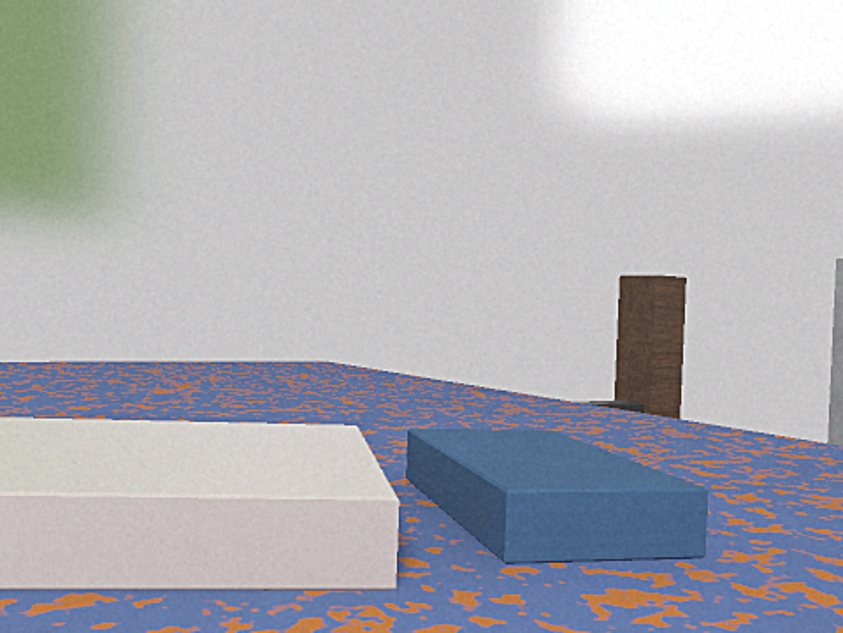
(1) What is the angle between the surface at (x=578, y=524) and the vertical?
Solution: roughly 0 deg
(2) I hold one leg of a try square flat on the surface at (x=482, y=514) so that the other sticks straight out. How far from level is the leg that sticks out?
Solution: roughly 0 deg
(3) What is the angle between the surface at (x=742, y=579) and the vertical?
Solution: roughly 90 deg
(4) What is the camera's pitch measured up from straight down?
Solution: roughly 89 deg
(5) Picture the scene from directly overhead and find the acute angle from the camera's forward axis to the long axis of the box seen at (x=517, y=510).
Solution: roughly 15 deg
